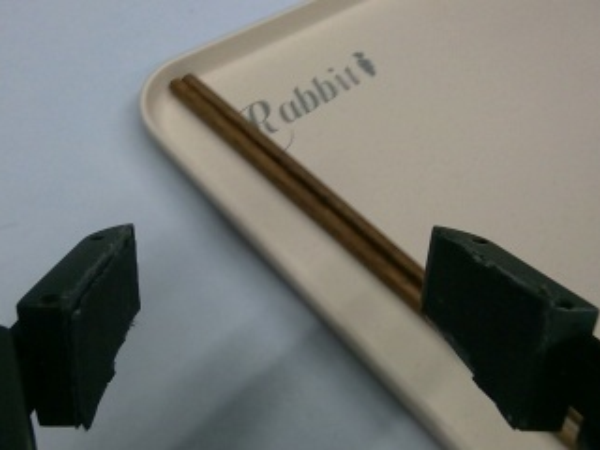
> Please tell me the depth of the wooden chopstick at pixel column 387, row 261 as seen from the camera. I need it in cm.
16
